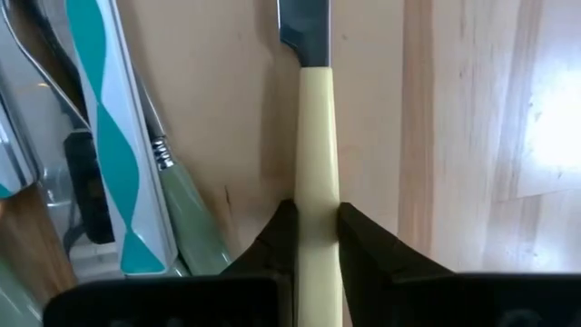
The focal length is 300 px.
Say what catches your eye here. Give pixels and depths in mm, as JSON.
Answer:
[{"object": "cream knife", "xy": [318, 182], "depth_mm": 94}]

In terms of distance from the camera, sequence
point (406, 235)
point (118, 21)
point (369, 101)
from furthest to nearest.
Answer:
1. point (406, 235)
2. point (369, 101)
3. point (118, 21)

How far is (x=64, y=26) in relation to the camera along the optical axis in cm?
7.2

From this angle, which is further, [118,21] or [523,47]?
[523,47]

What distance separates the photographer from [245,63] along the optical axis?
8.3cm

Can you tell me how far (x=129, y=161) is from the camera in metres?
0.078

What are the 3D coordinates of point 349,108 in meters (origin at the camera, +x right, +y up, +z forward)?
(0.017, 0.017, 0.093)

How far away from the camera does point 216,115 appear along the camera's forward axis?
86 millimetres

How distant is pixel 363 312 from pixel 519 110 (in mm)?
91

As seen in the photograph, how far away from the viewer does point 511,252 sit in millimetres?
129

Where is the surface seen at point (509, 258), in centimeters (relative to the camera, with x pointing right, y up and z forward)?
(9.6, -4.3, 13.0)

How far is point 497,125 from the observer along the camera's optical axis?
0.346 ft

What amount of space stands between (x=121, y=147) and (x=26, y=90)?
0.091ft

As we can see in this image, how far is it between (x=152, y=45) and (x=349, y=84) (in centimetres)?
5.6

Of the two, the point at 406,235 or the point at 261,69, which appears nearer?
the point at 261,69

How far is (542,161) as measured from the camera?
0.377 feet

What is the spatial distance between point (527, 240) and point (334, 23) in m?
0.126

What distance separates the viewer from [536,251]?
5.18 inches
